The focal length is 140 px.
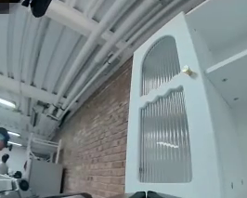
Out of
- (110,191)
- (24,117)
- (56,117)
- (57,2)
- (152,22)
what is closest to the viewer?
(110,191)

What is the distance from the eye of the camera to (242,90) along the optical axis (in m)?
0.339

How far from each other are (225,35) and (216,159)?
559 millimetres

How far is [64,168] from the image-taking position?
212.7 centimetres

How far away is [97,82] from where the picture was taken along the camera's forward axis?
1.936m

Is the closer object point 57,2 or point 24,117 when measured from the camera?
point 57,2

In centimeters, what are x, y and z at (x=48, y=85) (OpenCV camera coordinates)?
(-147.7, -27.7, 271.4)

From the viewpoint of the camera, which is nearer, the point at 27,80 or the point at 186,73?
the point at 186,73

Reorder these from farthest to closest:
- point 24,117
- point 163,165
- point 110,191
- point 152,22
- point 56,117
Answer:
point 24,117 > point 56,117 > point 152,22 > point 110,191 > point 163,165

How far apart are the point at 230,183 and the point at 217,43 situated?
584mm

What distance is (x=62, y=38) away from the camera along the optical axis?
1.792 m

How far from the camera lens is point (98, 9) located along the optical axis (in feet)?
4.740

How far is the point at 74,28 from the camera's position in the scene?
1.433m

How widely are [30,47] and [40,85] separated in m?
0.976

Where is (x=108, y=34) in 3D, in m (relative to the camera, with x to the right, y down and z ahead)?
(-0.164, -0.643, 1.391)

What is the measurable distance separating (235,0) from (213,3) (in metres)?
0.088

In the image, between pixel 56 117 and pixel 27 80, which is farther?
pixel 56 117

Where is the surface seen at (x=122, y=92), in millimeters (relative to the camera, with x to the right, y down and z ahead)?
(-15, -63, 1361)

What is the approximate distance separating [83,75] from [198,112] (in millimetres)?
1733

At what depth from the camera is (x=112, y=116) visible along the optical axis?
1.359m

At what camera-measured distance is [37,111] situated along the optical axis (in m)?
3.118

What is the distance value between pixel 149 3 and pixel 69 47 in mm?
1308

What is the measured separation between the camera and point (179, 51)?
40.7 centimetres
